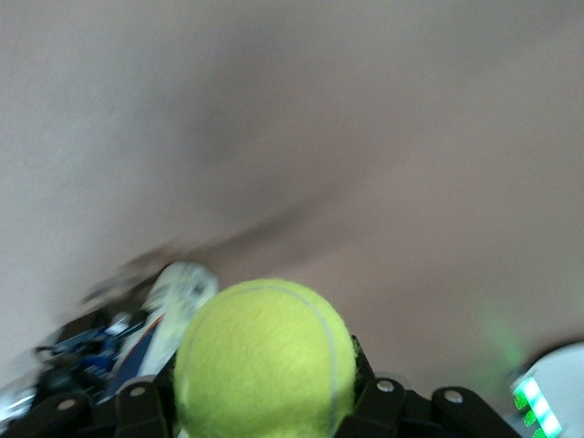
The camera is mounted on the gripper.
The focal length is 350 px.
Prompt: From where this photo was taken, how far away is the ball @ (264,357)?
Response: 11.0 cm.

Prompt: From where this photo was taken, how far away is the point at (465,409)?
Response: 9.7 cm.

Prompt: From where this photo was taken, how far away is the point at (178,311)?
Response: 35.4 cm.

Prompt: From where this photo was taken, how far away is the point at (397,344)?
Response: 52.5 cm.

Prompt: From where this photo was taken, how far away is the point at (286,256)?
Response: 40.8 cm.

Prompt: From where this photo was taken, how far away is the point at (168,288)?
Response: 37.4 cm.

